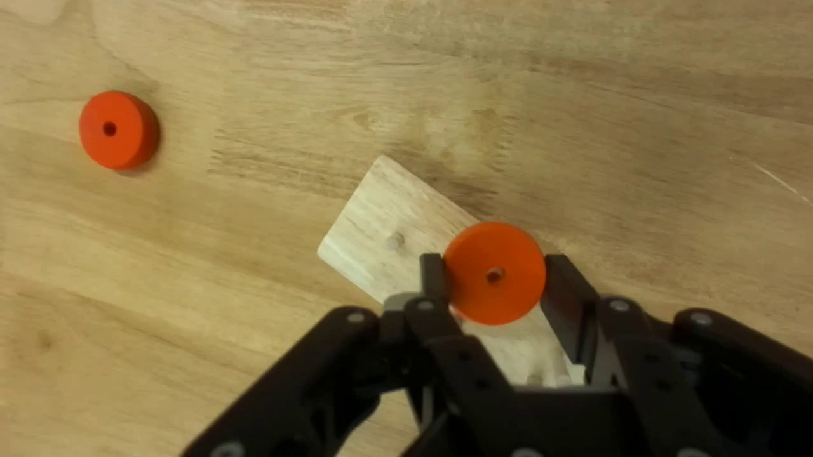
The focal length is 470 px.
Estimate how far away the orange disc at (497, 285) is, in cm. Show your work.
Physical span ≈ 3.7 cm
Edges: (489, 222), (503, 324)
Apparent span = √((503 - 489)² + (324 - 222)²) = 103 px
Depth = focal length · physical span / apparent span = 470 · 3.7 / 103 = 16.9 cm
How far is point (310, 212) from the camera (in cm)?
21.8
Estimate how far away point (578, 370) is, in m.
0.19
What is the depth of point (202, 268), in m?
0.23
